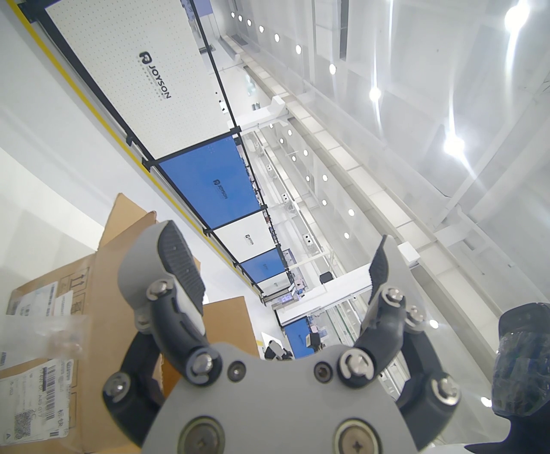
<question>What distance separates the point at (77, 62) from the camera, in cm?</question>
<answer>147.1 cm</answer>
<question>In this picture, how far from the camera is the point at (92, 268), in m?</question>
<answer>0.248 m</answer>
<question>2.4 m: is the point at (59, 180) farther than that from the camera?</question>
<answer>no</answer>
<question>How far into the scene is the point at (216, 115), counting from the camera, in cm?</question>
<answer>215.8 cm</answer>
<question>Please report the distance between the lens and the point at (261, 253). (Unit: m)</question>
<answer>4.361 m</answer>
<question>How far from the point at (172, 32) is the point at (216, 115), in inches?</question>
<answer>29.3 in</answer>
